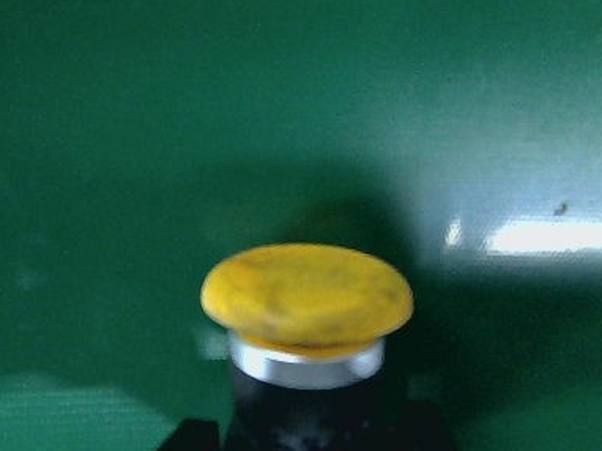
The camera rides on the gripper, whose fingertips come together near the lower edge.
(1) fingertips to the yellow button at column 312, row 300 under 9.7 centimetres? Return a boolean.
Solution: true
